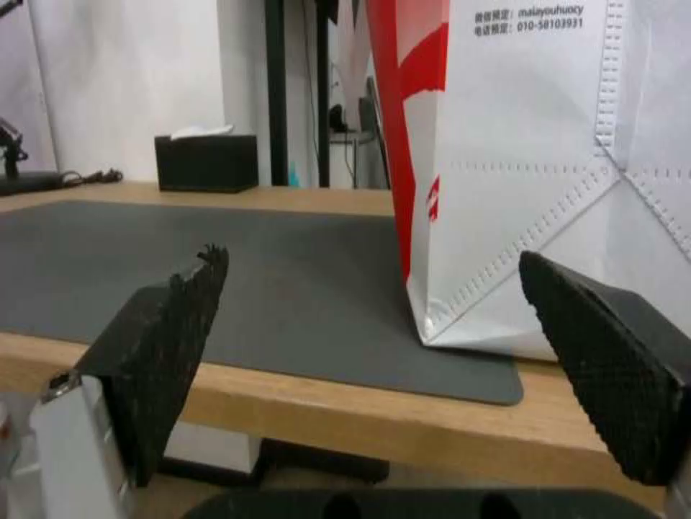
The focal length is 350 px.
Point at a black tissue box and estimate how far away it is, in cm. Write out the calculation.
Pixel: (214, 163)
Edge pixels: (156, 165), (256, 163)
Size in the image = √((256 - 156)² + (165 - 163)²) = 100 px
Real size ≈ 22.5 cm
Depth = focal length · real size / size in the image = 350 · 22.5 / 100 = 78.8 cm
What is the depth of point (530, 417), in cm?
22.4
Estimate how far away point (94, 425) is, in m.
0.065
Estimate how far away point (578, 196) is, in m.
0.219
